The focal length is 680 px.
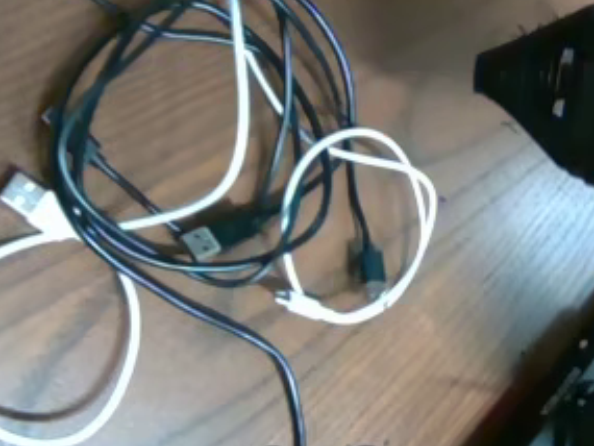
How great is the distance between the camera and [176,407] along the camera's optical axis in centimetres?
28.1

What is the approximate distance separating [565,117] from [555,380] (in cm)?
22.0

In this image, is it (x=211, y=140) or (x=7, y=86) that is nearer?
(x=7, y=86)

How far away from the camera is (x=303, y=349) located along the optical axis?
32.0 centimetres

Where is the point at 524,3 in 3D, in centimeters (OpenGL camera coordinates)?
(14.8, 14.2, -43.8)

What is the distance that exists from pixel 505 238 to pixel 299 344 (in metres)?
0.166

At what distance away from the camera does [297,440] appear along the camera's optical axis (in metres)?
0.314

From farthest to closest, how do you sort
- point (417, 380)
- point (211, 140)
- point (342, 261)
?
point (417, 380) → point (342, 261) → point (211, 140)

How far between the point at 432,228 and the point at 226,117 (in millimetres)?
139

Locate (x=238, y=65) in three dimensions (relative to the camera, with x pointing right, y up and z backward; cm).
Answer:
(-2.6, 7.0, -30.6)

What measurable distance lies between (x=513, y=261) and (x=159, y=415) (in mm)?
244

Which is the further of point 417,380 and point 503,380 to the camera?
point 503,380

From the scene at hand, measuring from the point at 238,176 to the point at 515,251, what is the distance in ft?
0.666

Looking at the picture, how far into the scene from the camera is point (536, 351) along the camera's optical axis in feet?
1.395

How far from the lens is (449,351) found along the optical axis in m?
0.378

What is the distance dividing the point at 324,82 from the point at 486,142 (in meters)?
0.126

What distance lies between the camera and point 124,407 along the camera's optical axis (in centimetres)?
26.8

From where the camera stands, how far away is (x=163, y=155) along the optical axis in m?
0.284

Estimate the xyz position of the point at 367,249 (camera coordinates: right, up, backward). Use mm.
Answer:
(36, -13, -343)

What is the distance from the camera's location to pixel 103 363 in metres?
0.264

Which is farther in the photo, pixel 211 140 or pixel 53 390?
pixel 211 140

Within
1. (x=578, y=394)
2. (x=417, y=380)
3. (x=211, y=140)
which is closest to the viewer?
(x=211, y=140)

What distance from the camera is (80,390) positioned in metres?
0.258
